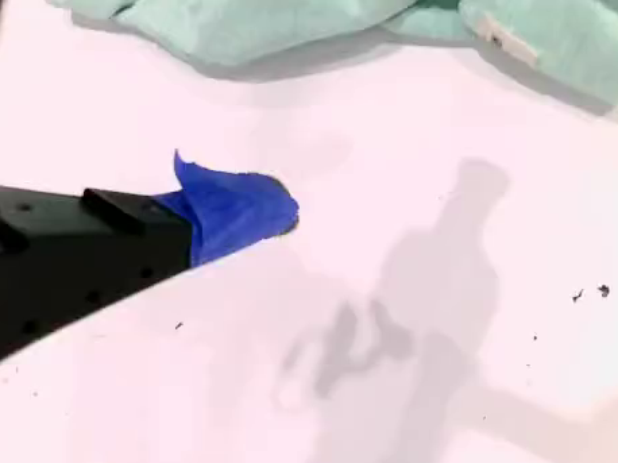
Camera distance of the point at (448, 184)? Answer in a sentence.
The camera is 7.0 inches from the point at (448, 184).
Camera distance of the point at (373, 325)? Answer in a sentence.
The camera is 7.6 inches from the point at (373, 325).
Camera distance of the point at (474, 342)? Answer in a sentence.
The camera is 6.7 inches from the point at (474, 342).
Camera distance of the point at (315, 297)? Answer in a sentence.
The camera is 8.3 inches from the point at (315, 297).
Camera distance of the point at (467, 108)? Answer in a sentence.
The camera is 6.9 inches from the point at (467, 108).
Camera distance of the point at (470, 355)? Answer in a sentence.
The camera is 6.7 inches from the point at (470, 355).
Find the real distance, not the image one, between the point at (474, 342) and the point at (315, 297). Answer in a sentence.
It comes to 2.6 inches.
